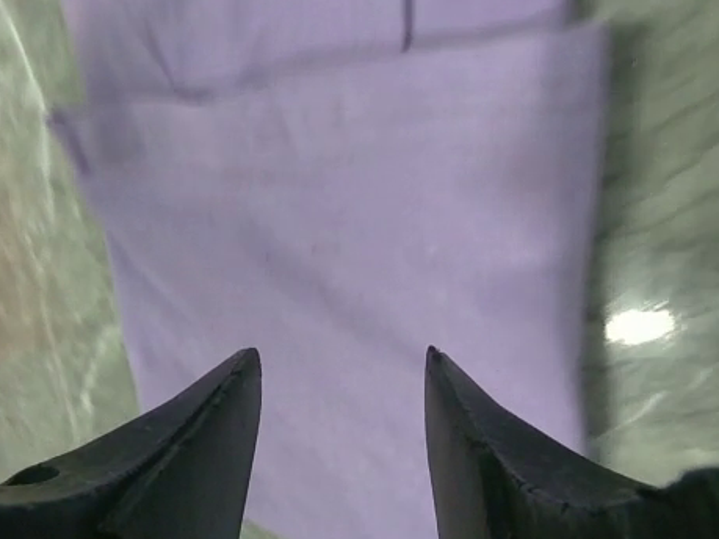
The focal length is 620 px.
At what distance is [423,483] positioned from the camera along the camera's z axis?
0.837ft

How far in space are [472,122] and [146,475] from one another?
0.156 metres

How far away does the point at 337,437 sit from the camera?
279mm

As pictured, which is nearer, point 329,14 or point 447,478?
point 447,478

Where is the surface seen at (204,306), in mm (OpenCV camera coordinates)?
(-78, 19, 309)

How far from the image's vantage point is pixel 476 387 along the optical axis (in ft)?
0.386

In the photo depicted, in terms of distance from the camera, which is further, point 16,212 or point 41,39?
point 16,212

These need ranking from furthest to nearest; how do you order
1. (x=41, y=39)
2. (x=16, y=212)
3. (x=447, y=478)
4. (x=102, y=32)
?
1. (x=16, y=212)
2. (x=41, y=39)
3. (x=102, y=32)
4. (x=447, y=478)

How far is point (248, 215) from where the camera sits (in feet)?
0.892

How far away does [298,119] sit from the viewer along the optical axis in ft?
0.790

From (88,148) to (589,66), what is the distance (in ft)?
0.857

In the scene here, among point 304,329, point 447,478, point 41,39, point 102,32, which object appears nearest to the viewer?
point 447,478

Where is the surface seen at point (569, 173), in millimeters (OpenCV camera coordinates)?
(63, -29, 185)

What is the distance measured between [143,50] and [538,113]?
0.615 feet

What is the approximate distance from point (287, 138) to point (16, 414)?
1.306 feet

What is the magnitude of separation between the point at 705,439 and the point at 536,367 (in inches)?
2.15

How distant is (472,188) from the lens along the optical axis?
20.5 cm

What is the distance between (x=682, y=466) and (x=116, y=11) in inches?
11.62

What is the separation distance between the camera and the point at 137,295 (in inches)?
13.48

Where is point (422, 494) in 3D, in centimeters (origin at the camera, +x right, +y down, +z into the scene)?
(2.7, 9.5, 25.8)

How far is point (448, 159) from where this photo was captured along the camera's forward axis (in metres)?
0.208

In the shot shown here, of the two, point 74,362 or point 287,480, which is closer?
point 287,480

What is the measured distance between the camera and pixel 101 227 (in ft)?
1.133
